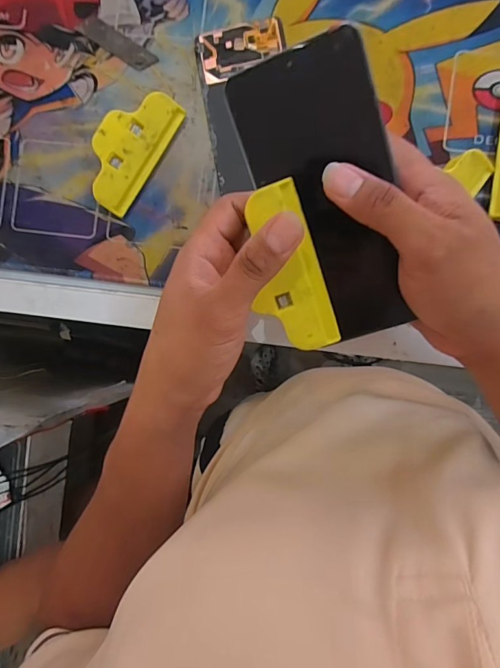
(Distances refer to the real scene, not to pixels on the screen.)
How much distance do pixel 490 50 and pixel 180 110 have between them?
24.1cm

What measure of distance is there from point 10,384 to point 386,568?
0.980 m

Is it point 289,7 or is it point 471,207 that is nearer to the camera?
point 471,207

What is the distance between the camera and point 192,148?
32.7 centimetres

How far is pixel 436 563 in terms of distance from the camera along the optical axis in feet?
0.562

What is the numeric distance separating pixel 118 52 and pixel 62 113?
0.222ft

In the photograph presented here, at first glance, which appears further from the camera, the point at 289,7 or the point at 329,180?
the point at 289,7

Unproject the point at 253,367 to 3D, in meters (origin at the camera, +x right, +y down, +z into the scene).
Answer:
(0.012, 0.110, 1.338)

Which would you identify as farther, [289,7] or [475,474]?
[289,7]

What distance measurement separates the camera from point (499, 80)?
0.302m

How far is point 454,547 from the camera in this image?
0.175 m

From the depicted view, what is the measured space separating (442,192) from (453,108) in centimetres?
15.1

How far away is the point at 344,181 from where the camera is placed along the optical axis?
0.673 feet

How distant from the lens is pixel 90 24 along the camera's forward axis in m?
0.331

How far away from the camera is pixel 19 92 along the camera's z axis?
33.8 cm

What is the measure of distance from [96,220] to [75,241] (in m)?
0.025

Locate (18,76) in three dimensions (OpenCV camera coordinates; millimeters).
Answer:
(-194, -216, 339)

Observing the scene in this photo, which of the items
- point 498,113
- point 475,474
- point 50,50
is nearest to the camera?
point 475,474

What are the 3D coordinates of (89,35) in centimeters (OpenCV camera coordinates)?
(-13.2, -24.5, 33.2)

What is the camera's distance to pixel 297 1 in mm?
317

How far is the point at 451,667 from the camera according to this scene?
0.136m

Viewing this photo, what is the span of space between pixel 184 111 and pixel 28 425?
0.547 metres

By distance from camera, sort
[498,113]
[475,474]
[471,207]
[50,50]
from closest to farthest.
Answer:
[471,207] < [475,474] < [498,113] < [50,50]
